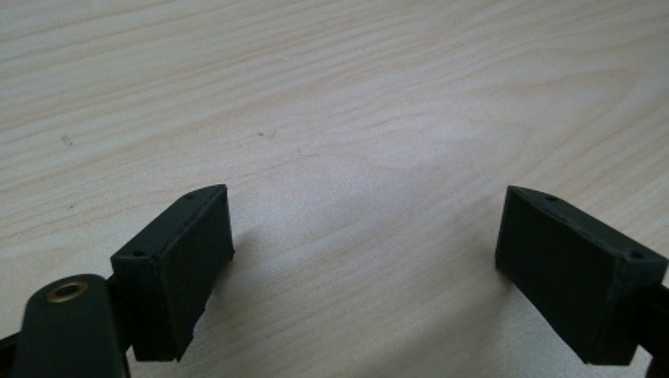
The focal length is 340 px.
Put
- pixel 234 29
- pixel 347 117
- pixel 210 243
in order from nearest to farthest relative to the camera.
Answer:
pixel 210 243
pixel 347 117
pixel 234 29

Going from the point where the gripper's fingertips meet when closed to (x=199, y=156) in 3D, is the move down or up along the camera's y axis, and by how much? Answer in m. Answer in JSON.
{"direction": "up", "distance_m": 0.019}

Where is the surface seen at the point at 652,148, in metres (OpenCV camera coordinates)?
(0.113, -0.014, 0.121)

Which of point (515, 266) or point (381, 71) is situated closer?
point (515, 266)

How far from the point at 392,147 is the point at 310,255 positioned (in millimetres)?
49

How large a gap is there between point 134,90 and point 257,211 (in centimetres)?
7.6

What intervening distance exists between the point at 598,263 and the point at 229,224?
0.264 feet

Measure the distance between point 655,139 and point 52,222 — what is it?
20.9cm

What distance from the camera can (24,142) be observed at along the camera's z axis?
0.125m

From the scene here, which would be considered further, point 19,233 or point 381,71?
point 381,71

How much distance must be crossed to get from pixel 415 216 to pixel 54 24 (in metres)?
0.181

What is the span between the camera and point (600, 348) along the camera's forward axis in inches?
2.46

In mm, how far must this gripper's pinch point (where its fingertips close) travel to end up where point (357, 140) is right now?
27

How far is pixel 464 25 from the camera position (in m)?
0.152

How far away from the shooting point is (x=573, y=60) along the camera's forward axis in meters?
0.142

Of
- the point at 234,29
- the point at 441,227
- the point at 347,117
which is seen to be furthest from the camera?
the point at 234,29

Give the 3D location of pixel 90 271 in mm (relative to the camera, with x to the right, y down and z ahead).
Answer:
(-74, 25, 103)

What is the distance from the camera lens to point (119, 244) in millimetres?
107

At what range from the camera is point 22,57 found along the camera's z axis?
145mm

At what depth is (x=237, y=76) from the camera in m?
0.139

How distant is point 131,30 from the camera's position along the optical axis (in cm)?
15.3

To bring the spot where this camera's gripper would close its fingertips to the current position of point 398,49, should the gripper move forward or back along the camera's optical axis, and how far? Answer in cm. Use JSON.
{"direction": "forward", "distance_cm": 3.2}

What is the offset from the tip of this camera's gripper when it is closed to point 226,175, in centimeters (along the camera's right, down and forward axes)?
(-4.7, -1.2, 0.4)

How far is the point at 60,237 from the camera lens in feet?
0.352

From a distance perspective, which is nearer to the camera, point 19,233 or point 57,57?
point 19,233

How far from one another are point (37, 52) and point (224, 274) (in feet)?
0.443

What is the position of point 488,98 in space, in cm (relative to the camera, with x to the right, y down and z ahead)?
(6.0, -3.5, 13.3)
